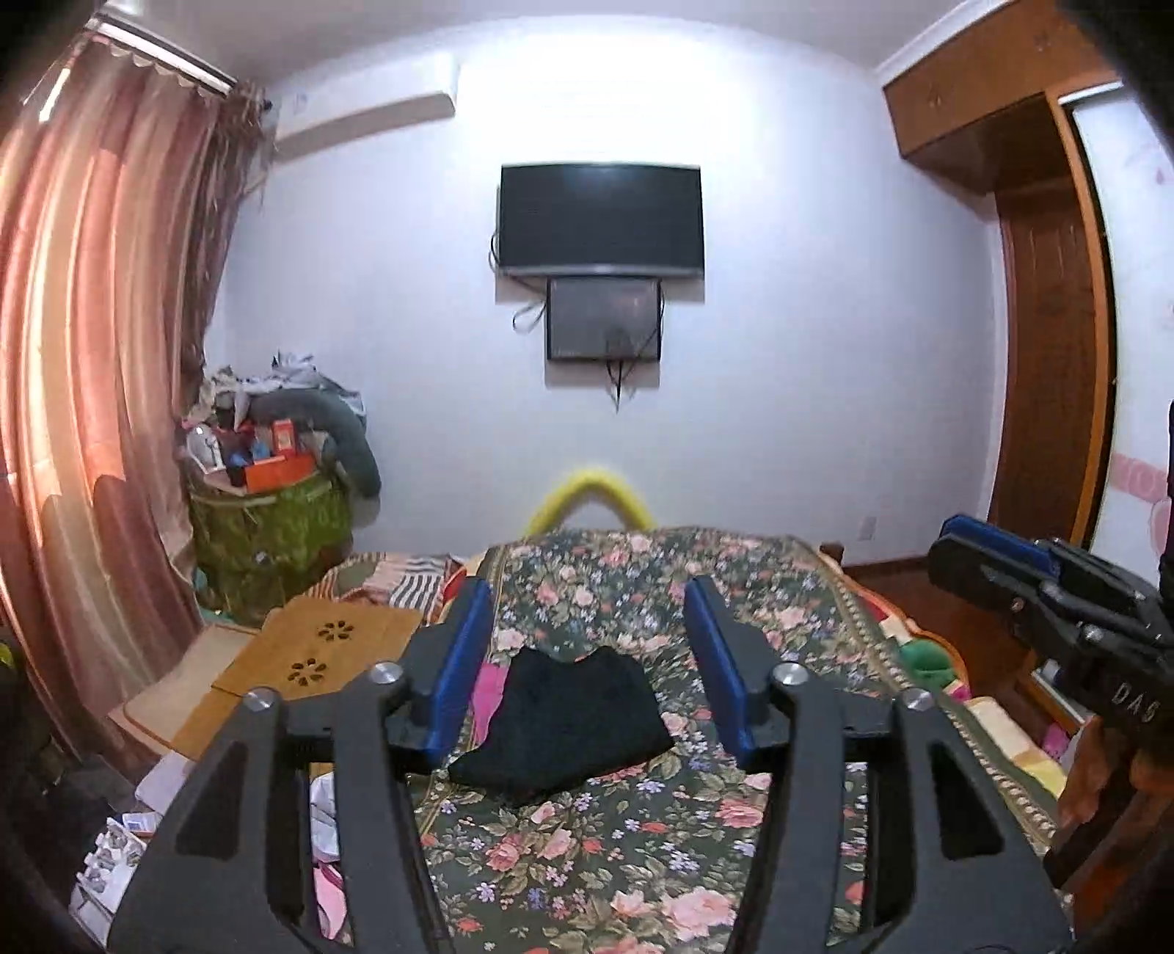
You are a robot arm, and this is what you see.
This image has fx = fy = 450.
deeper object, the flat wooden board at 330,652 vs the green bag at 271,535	the green bag
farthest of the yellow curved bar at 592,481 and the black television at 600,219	the yellow curved bar
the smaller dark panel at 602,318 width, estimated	39 cm
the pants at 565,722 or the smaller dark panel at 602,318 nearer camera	the pants
